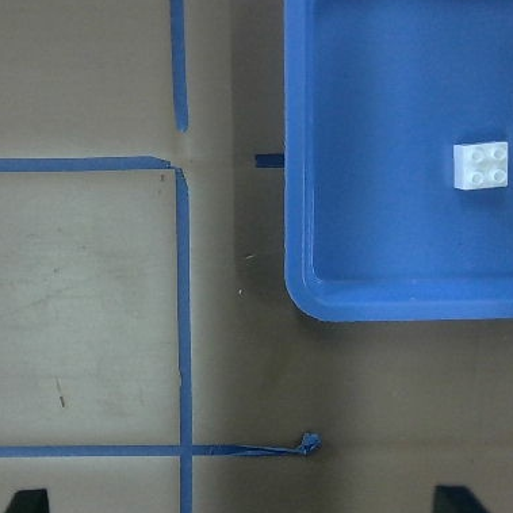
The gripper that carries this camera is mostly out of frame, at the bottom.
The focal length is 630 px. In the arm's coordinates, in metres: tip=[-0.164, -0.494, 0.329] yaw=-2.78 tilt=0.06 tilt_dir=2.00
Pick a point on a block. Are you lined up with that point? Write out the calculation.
Block: at (479, 164)
Spot straight below the gripper: (212, 269)
Gap right in the picture ~ 0.194 m
Gap up in the picture ~ 0.077 m
Picture right, in the arm's axes = (cos(yaw), sin(yaw)) = (cos(-2.78), sin(-2.78)) = (-0.935, -0.354)
Picture up, in the arm's axes = (-sin(yaw), cos(yaw)) = (0.354, -0.935)
Move = gap right * picture right + gap up * picture up = 0.194 * (-0.935, -0.354) + 0.077 * (0.354, -0.935) = (-0.154, -0.141) m
Target = tip + move = (-0.164, -0.494) + (-0.154, -0.141) = (-0.318, -0.635) m
Distance to move = sqrt((-0.154)**2 + (-0.141)**2) = 0.209 m
Lined up (within 0.02 m)? 0.209 >= 0.02, so no
